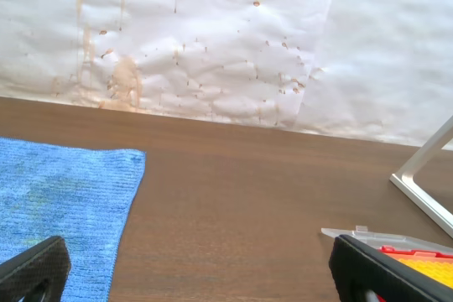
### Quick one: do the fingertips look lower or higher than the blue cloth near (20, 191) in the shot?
lower

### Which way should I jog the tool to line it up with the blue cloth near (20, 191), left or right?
left

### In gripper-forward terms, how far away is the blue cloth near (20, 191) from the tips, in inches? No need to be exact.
8 inches

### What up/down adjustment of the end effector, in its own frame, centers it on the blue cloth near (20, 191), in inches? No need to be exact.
5 inches down

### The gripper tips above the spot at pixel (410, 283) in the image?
yes

